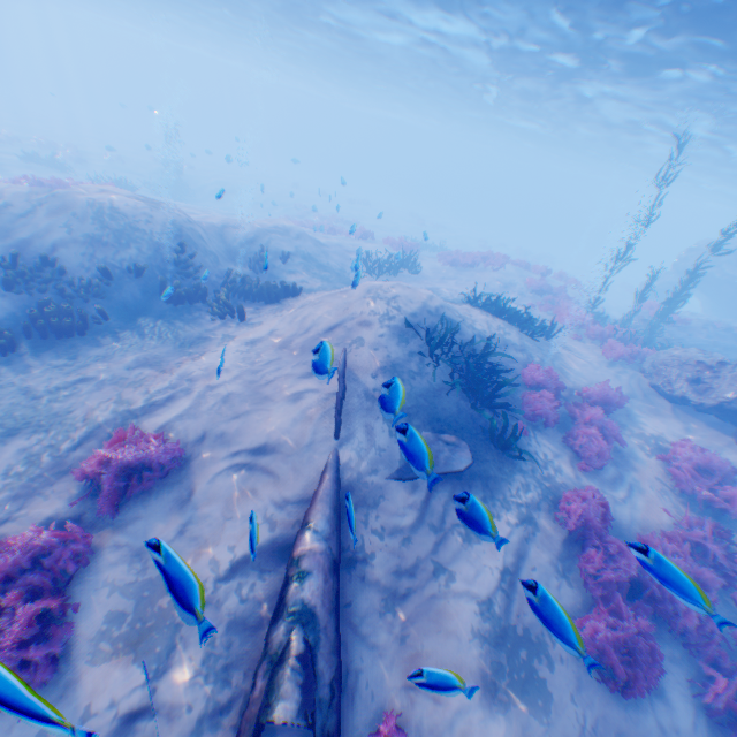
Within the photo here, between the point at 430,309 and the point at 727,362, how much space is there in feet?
31.3

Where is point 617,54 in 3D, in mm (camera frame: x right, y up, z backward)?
(11206, 14104, -16562)

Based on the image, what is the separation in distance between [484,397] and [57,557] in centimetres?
825

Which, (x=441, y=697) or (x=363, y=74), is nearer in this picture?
(x=441, y=697)

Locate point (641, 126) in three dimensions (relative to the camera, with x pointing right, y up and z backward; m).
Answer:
(19.76, 17.51, -26.62)

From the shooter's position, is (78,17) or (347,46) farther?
(78,17)

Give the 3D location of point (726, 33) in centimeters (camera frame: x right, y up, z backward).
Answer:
(1226, 1147, -1263)

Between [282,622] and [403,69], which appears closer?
[282,622]

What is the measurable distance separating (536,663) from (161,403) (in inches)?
312

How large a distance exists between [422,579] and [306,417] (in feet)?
11.4

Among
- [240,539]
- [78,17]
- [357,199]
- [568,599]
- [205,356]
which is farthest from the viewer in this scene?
[78,17]

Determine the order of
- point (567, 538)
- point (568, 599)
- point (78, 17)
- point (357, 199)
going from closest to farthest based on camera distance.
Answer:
point (568, 599)
point (567, 538)
point (357, 199)
point (78, 17)

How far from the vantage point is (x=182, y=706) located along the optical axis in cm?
438

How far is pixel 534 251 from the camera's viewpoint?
5428cm

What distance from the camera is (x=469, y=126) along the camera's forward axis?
5175 centimetres

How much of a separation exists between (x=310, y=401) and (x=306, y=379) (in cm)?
66

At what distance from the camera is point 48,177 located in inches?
948

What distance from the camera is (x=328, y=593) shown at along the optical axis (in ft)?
16.5

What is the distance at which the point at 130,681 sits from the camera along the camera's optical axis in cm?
445

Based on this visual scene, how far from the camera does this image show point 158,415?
283 inches

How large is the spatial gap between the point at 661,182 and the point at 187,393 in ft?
65.1

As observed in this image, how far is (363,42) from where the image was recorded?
26.3m

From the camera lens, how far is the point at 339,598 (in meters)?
5.26
